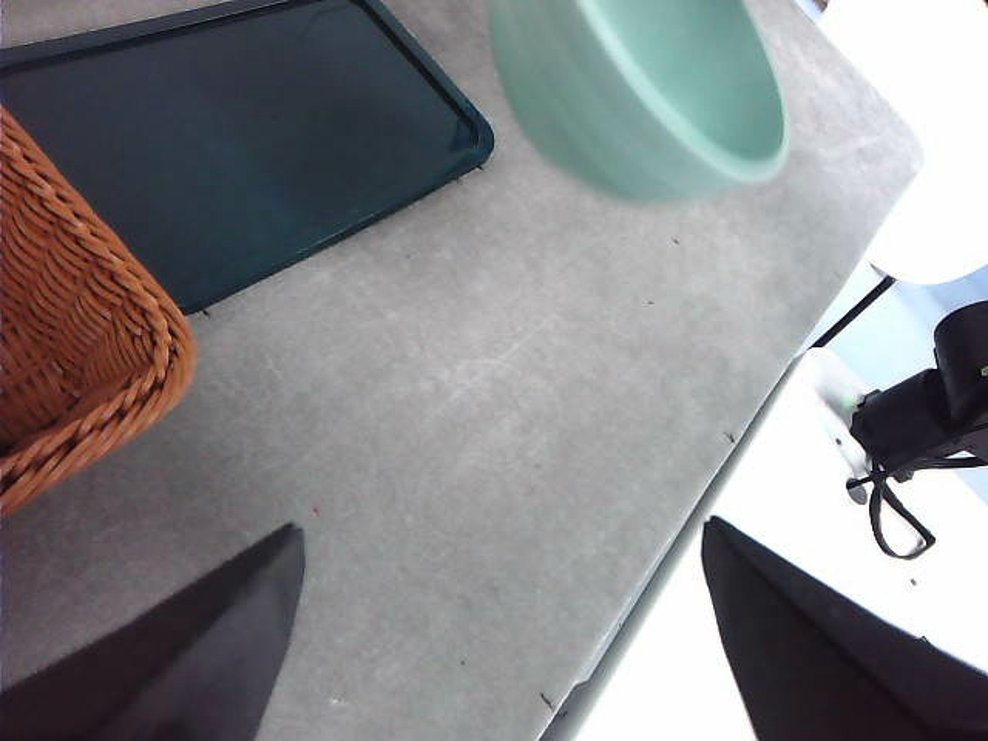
**Question:** From fingertips to the wicker basket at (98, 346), what's the distance? I need it in inches. Digits only.
**Answer:** 9.0

